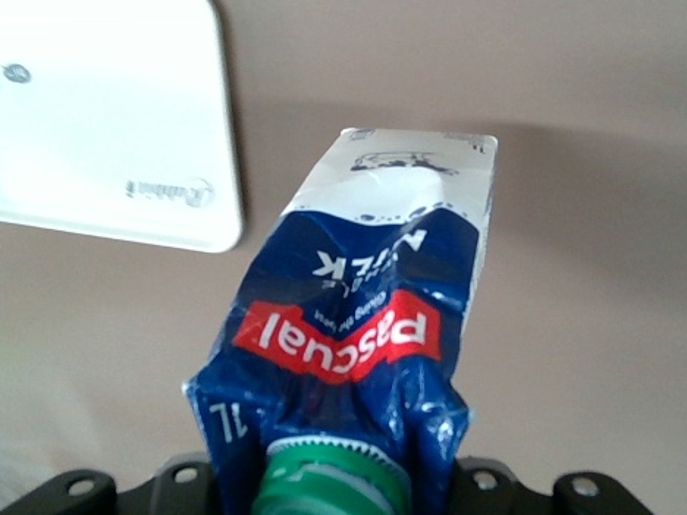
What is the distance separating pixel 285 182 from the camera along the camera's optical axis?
44.9 cm

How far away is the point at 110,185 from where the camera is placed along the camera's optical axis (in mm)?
509

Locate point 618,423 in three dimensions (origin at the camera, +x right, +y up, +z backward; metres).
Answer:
(0.224, -0.135, -0.453)

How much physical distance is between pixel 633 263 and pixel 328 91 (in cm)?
24.7

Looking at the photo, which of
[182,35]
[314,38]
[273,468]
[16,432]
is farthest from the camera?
[16,432]

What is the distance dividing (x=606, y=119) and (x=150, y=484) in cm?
33.3

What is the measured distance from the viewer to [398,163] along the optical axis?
0.711 ft

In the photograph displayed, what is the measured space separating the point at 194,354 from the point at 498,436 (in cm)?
30.3

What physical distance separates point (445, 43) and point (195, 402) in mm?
309

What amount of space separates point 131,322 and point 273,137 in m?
0.28

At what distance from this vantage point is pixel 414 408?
0.11 m

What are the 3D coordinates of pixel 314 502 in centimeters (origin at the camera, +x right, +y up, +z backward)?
(-0.5, -4.4, -10.5)

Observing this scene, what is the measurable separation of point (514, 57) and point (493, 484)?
0.30m

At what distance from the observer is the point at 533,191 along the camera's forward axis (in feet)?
1.26

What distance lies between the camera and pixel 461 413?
108 millimetres

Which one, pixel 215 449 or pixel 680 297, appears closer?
pixel 215 449

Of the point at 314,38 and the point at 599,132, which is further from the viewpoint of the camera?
the point at 314,38

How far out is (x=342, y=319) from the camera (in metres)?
0.14

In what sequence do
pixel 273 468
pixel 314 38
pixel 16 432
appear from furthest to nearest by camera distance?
pixel 16 432
pixel 314 38
pixel 273 468

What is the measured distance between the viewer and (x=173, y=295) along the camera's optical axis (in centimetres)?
55.3

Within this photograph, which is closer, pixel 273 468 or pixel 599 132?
pixel 273 468

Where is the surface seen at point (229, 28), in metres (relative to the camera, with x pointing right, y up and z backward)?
(-0.081, 0.164, -0.402)

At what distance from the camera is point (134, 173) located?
492 mm
